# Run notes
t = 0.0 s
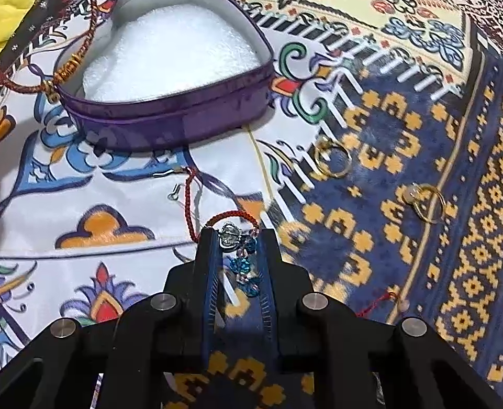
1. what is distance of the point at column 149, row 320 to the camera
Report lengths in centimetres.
Roughly 7.3 centimetres.
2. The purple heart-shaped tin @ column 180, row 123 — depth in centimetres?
Roughly 13.1 centimetres.
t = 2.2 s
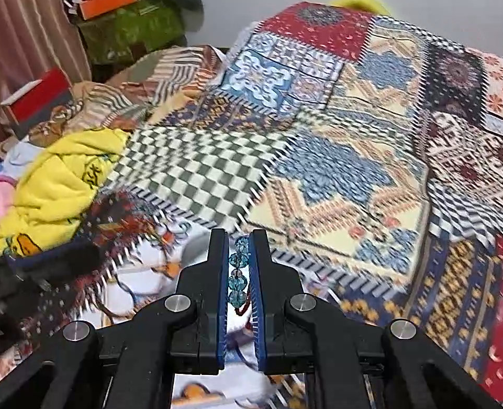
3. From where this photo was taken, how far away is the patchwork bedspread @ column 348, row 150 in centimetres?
Roughly 38.7 centimetres.
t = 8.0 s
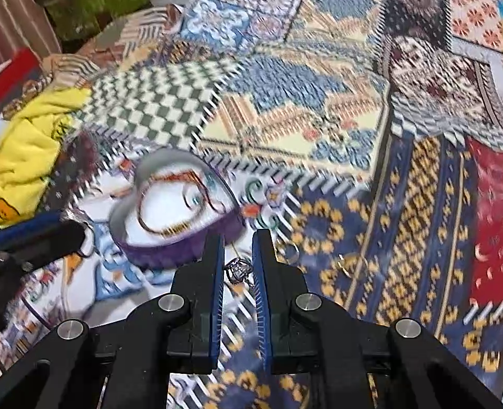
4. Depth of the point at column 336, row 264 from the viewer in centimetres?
Roughly 23.6 centimetres.
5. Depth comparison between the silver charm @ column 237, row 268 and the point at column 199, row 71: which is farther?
The point at column 199, row 71.
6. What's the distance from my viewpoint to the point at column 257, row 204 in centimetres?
Roughly 27.3 centimetres.
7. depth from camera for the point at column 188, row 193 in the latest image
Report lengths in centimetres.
Roughly 25.9 centimetres.
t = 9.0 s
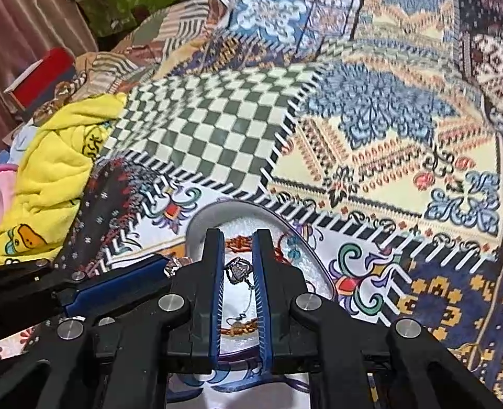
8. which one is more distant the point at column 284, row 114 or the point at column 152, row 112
The point at column 152, row 112.
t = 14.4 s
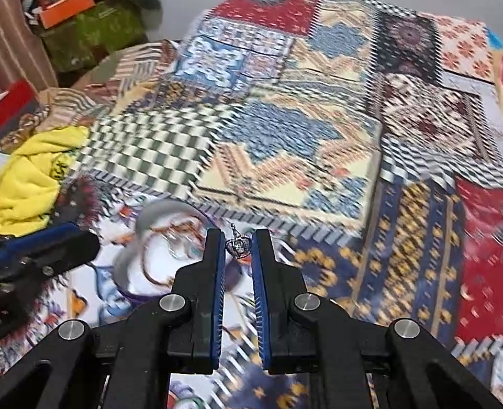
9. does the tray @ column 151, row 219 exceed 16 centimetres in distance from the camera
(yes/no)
Yes.
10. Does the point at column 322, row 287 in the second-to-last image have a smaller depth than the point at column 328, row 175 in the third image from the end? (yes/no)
Yes.
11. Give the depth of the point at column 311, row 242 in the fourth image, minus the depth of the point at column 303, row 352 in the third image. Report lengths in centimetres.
14.4 centimetres.
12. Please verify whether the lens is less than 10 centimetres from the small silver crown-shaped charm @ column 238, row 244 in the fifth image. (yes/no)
No.
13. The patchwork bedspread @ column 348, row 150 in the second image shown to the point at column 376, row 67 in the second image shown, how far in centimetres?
Roughly 33.3 centimetres.
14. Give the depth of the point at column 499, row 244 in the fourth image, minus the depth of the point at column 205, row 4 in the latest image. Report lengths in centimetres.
-127.7 centimetres.
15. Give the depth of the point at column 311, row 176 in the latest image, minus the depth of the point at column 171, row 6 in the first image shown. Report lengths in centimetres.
15.0 centimetres.
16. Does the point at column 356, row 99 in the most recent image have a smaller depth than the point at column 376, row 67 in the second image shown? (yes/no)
Yes.
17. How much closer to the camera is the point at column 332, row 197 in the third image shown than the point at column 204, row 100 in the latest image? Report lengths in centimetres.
31.1 centimetres.
